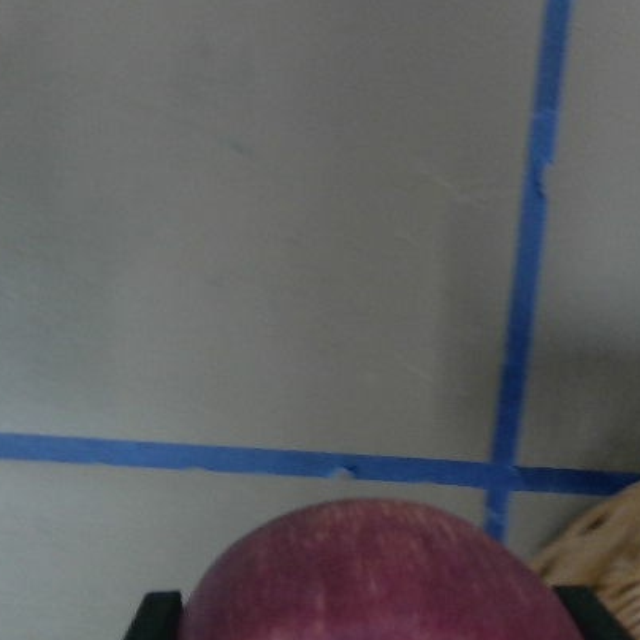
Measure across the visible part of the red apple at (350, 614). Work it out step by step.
Actual span ≈ 7.3 cm
Endpoints: (184, 614), (566, 614)
Apparent span = 566 - 184 = 382 px
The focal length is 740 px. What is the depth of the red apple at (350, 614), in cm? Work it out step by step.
Distance = focal length · actual span / apparent span = 740 · 7.3 / 382 = 14.1 cm
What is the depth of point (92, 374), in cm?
27.1
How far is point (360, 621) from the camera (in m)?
0.132
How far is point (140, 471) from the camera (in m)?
0.276
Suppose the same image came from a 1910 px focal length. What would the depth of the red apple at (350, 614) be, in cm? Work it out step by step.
Distance = focal length · actual span / apparent span = 1910 · 7.3 / 382 = 36.5 cm
